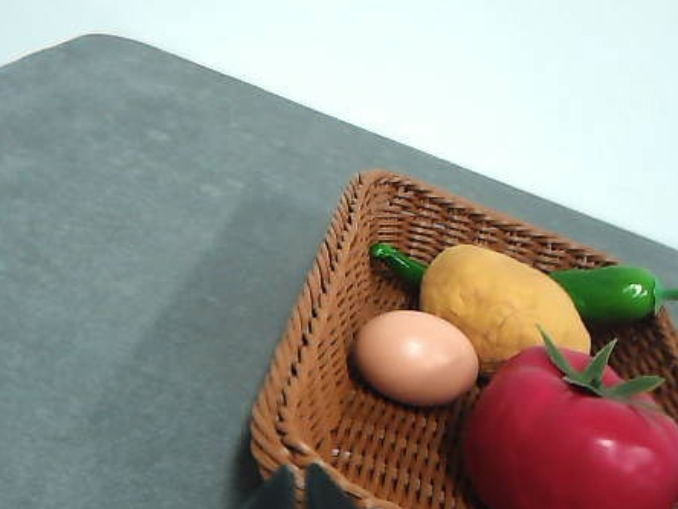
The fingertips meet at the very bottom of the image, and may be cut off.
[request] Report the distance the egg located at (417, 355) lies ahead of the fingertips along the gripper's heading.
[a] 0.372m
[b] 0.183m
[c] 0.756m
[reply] b
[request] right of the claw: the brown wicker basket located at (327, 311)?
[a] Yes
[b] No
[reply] a
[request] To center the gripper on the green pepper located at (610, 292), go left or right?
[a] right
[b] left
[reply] a
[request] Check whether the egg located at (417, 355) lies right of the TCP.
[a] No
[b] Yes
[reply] b
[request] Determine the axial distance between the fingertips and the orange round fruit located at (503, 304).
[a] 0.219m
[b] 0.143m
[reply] a
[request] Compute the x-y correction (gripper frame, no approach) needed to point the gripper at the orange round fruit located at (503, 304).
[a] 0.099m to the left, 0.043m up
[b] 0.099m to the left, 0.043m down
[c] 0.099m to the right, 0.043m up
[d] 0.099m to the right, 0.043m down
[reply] d
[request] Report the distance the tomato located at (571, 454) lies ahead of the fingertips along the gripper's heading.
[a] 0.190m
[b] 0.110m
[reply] b
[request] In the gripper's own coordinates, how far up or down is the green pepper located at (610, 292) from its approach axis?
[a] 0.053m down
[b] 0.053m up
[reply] a
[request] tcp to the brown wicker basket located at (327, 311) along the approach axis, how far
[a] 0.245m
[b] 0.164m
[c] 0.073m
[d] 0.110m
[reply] b
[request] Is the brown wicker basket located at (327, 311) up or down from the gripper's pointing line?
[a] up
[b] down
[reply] b
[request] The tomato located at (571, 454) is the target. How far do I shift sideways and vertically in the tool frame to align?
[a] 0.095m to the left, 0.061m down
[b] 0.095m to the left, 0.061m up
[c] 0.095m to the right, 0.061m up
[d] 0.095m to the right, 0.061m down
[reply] d
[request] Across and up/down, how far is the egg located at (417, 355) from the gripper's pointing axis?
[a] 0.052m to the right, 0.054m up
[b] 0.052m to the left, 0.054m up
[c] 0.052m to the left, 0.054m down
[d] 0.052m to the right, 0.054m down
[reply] d
